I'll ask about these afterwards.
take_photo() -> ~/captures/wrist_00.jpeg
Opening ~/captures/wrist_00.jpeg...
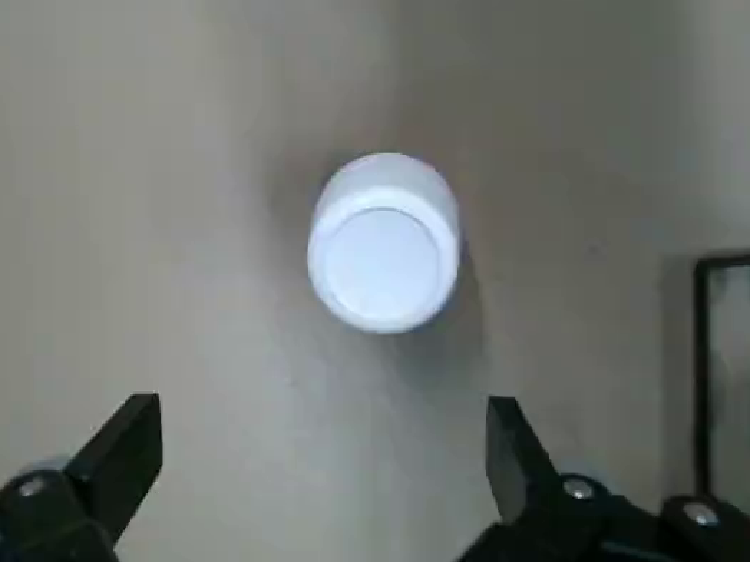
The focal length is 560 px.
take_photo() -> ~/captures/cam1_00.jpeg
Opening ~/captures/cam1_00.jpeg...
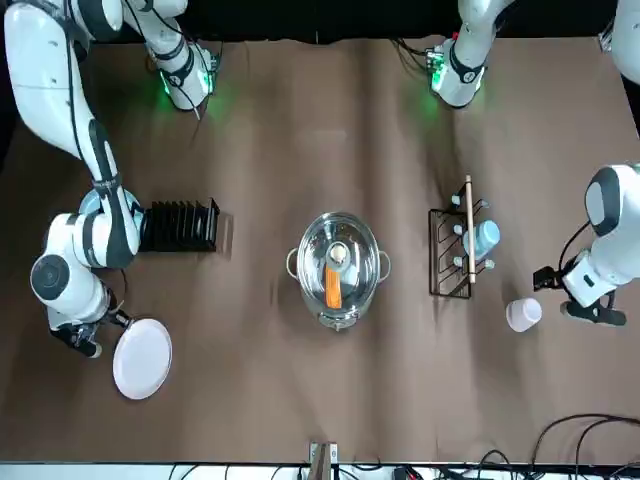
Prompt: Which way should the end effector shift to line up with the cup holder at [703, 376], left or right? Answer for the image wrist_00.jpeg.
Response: Right.

